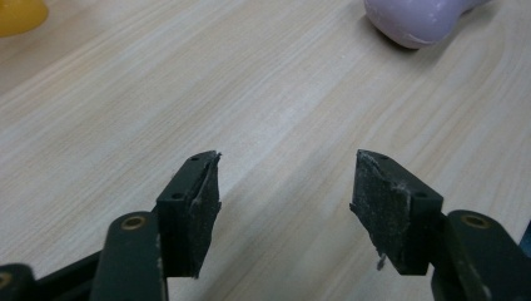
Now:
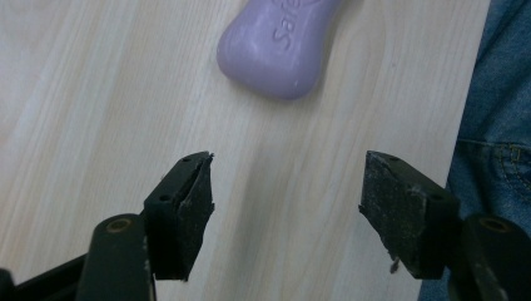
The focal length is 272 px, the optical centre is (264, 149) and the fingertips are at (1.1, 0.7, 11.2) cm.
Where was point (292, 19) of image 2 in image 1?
out of view
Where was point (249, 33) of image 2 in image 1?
out of view
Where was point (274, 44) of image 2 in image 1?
out of view
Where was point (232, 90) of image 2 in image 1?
[357, 31]
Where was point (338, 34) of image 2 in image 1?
[462, 33]
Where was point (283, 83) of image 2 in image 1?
[423, 12]
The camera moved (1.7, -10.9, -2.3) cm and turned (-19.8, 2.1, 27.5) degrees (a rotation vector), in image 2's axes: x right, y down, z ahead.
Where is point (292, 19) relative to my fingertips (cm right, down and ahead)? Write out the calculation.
Same point in image 1: out of view, so can't triangulate
Depth by eye ≈ 12.4 cm
Right of the camera = (x - centre x) × depth / focal length = (292 - 264) × 12.4 / 272 = 1.3 cm
Down from the camera = (y - centre y) × depth / focal length = (19 - 149) × 12.4 / 272 = -5.9 cm
Offset = (right, down, depth) - fingertips = (1.3, -5.9, 12.4) - (1.1, 0.7, 11.2) = (0.2, -6.6, 1.2) cm
Is that point where the fingertips would close? no
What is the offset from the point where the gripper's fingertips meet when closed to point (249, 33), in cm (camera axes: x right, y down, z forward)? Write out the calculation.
Same point in image 1: out of view, so can't triangulate
Depth by eye ≈ 12.4 cm
Right of the camera = (x - centre x) × depth / focal length = (249 - 264) × 12.4 / 272 = -0.7 cm
Down from the camera = (y - centre y) × depth / focal length = (33 - 149) × 12.4 / 272 = -5.3 cm
Offset = (right, down, depth) - fingertips = (-0.7, -5.3, 12.4) - (1.1, 0.7, 11.2) = (-1.8, -6.0, 1.2) cm
Is that point where the fingertips would close? no
